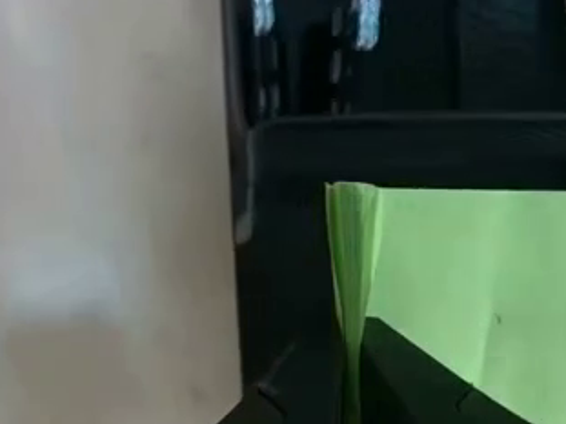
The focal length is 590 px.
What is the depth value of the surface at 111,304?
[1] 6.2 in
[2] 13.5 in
[1]

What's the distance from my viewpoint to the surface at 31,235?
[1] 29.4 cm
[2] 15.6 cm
[2]

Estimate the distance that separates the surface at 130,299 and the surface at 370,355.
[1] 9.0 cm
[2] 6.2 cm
[1]

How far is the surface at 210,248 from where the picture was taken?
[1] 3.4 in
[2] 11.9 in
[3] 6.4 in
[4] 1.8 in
[3]

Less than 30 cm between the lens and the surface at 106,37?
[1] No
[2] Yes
[2]

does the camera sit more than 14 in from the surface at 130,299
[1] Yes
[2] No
[2]

